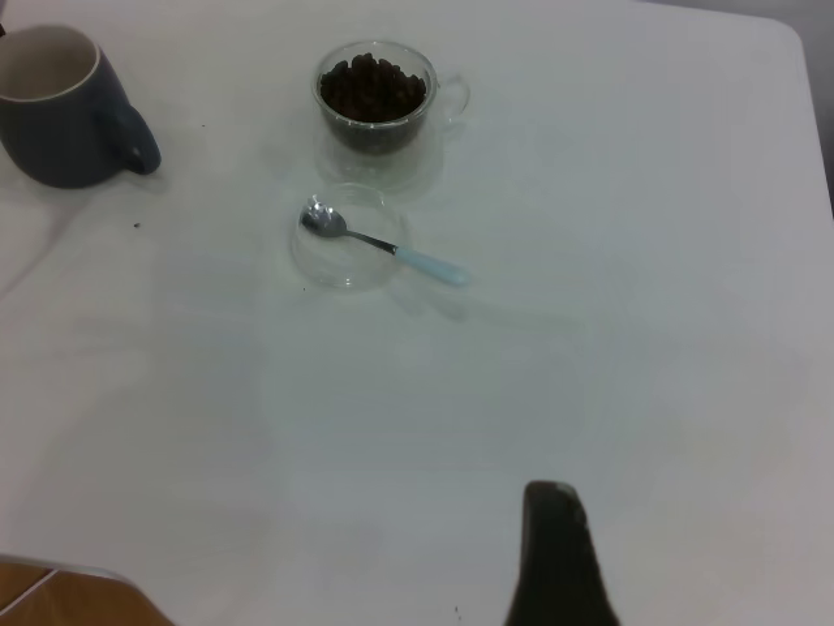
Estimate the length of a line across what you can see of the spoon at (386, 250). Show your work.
True size ~ 12.6 cm
Opposite edges: (302, 209), (458, 286)
Size in pixels = sqrt((458 - 302)**2 + (286 - 209)**2) = 174 px
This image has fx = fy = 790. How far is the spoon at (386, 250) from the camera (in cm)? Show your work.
Distance from the camera = focal length * true size / size in pixels = 790 * 12.6 / 174 = 57.2 cm
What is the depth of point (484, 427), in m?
0.49
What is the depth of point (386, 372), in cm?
50.9
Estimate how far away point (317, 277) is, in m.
0.55
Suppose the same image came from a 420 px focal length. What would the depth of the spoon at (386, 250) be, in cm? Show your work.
Distance from the camera = focal length * true size / size in pixels = 420 * 12.6 / 174 = 30.4 cm
